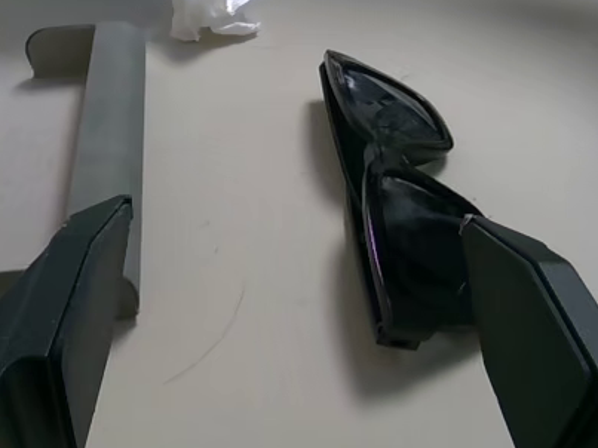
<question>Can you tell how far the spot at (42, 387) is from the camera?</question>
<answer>From where the picture was taken, the spot at (42, 387) is about 3 in away.</answer>
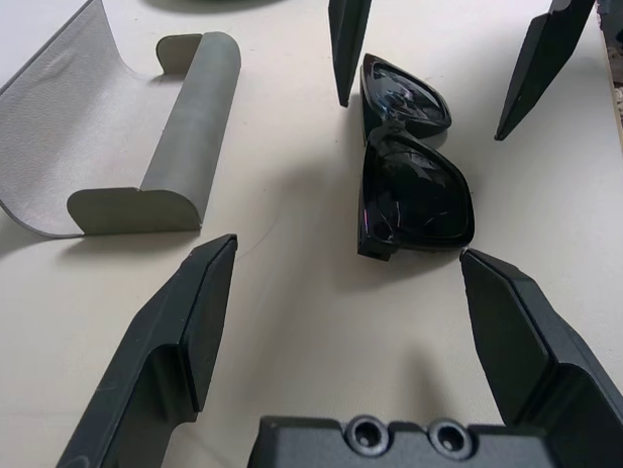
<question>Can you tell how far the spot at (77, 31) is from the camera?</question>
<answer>From where the picture was taken, the spot at (77, 31) is about 9 in away.</answer>
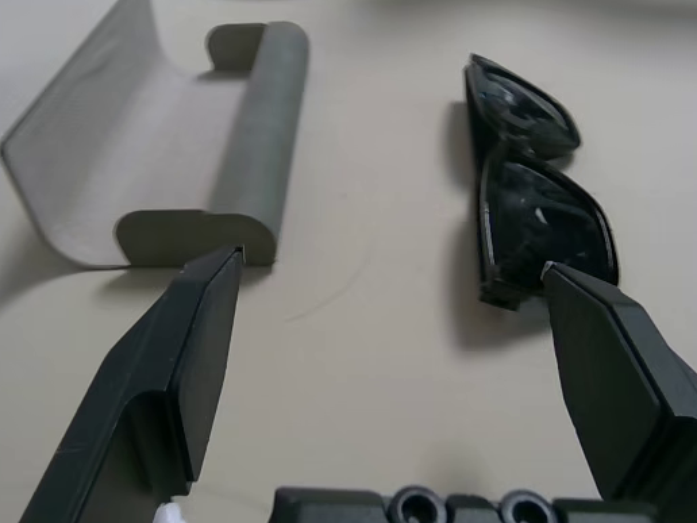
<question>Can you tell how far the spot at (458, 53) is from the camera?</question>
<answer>From where the picture was taken, the spot at (458, 53) is about 12 in away.</answer>
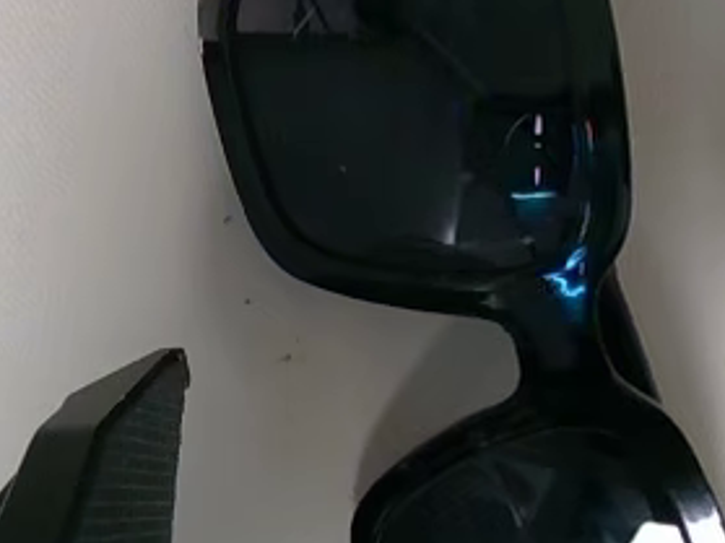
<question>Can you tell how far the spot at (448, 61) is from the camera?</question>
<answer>From where the picture was taken, the spot at (448, 61) is about 5 in away.</answer>
